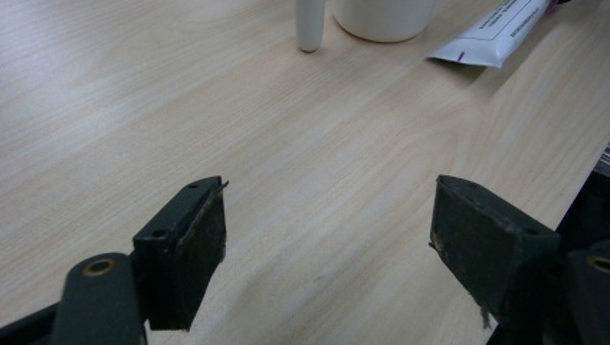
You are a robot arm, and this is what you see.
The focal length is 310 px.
<question>Which lies at a shorter distance from the camera: pixel x=25, y=279 or the tube at x=497, y=33?</question>
<answer>pixel x=25, y=279</answer>
<question>How far does pixel x=85, y=295 lie from the point of view of this shot?</question>
<answer>about 5.6 centimetres</answer>
<question>Estimate how far the tube at x=497, y=33 lies from pixel x=298, y=145 in the physical scene.</question>
<answer>about 15.3 centimetres</answer>
<question>Using depth, how far is pixel x=590, y=166 from pixel x=25, y=281?</question>
<answer>about 26.6 centimetres</answer>
<question>How far away does pixel x=298, y=145 sit from the point where this was shot?</question>
<answer>about 16.5 centimetres</answer>
<question>Depth of pixel x=406, y=66 from the viewer?</question>
<answer>about 20.6 centimetres</answer>
<question>Could you check which is nearer to the camera, pixel x=590, y=166 or pixel x=200, y=324?</question>
<answer>pixel x=200, y=324</answer>
